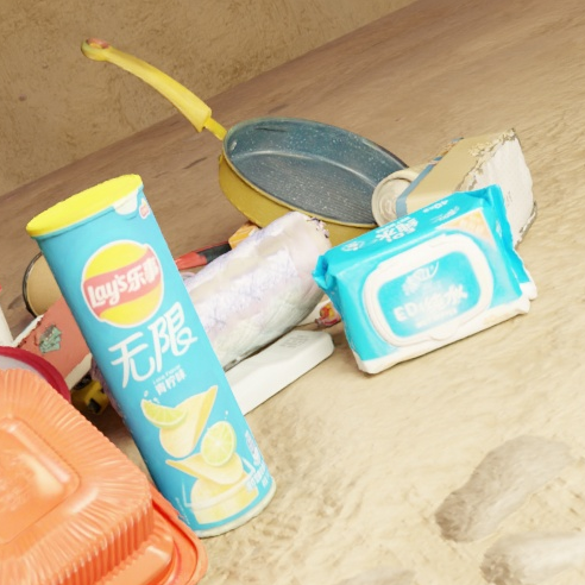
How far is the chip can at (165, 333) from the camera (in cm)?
64.7
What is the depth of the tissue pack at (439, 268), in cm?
75.8
